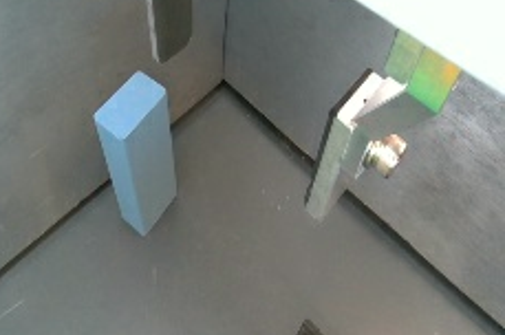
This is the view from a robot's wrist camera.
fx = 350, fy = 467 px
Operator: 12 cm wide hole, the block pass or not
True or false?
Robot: True
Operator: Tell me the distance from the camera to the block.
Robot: Approx. 24.8 cm
